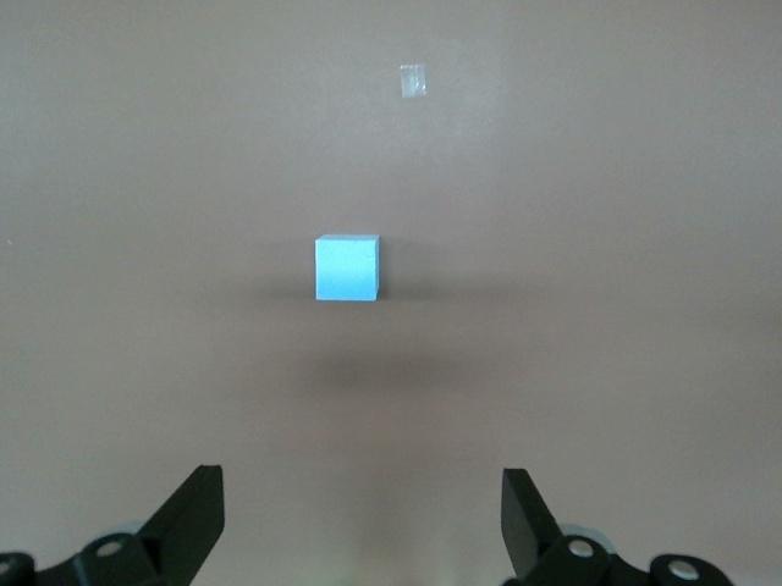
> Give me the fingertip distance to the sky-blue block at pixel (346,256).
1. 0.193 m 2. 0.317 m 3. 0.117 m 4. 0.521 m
2
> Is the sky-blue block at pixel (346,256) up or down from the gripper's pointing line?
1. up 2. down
1
